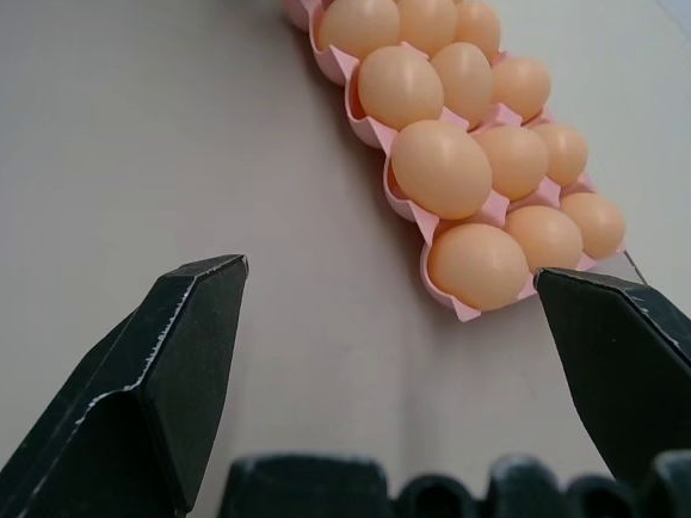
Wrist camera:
> I need the width of the egg seen at (440, 166). I need it in centimeters.
4.8 cm
